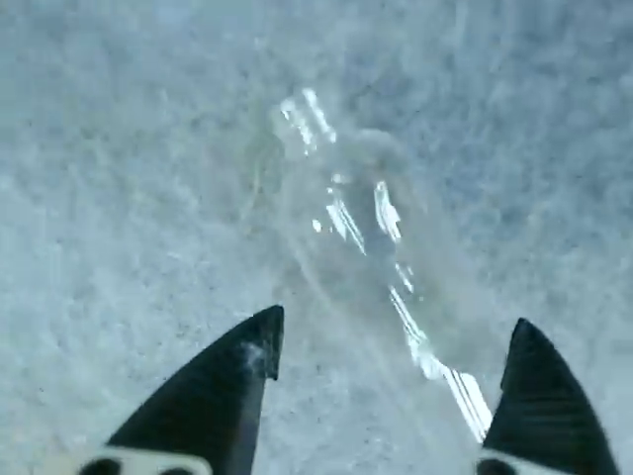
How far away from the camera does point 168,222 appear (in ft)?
0.49

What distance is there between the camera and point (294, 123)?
0.14 meters

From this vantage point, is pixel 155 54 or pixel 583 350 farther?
pixel 583 350

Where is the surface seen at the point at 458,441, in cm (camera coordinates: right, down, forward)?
(5.1, 7.9, 17.4)

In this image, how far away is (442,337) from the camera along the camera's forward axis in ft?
0.52

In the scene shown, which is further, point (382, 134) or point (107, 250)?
point (107, 250)

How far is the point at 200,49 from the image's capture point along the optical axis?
130mm

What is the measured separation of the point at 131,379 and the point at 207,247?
0.07 metres

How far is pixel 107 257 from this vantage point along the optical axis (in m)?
0.16

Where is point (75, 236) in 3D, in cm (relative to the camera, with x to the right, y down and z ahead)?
(-8.7, -0.1, 15.5)

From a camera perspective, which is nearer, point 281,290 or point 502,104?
point 502,104

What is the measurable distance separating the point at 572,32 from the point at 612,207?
53 mm

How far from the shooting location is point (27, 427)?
0.625ft

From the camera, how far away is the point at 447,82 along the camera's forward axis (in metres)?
0.13

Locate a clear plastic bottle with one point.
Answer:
[356, 228]

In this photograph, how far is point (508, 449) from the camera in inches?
3.03

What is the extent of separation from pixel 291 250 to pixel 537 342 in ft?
0.26

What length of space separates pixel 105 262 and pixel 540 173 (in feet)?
0.48
